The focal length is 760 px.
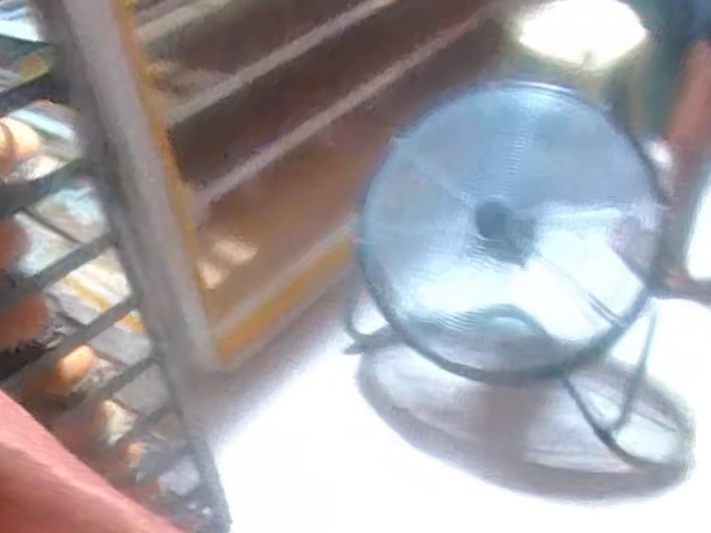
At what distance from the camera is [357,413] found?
1579 millimetres

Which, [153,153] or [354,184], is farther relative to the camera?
[354,184]

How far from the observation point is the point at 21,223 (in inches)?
34.94

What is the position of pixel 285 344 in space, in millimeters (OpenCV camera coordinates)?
(-152, 171, 1664)

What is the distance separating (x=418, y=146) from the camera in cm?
155.2

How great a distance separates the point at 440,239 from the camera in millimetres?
1518

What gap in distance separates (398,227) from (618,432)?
58.2 cm

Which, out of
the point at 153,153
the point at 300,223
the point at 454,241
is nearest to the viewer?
the point at 153,153

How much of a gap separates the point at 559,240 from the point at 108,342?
107.5 cm

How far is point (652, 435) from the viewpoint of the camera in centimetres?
140.8

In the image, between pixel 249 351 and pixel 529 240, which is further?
pixel 249 351

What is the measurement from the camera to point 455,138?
5.118 feet

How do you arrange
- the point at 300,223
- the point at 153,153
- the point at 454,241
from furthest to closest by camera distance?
1. the point at 300,223
2. the point at 454,241
3. the point at 153,153

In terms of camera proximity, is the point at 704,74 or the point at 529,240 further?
the point at 704,74

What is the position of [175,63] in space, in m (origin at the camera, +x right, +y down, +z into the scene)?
(-0.341, -0.386, 1.440)

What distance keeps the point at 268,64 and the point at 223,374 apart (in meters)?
0.634

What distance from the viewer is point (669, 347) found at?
170.4 centimetres

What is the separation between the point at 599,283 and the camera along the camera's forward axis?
1.755 m

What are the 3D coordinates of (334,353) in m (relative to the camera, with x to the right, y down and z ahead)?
(-0.045, 0.187, 1.623)

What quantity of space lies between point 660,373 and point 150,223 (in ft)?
3.789

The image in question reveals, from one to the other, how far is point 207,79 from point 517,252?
0.680 meters

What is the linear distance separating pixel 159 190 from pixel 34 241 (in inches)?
18.03

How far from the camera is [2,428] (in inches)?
12.93
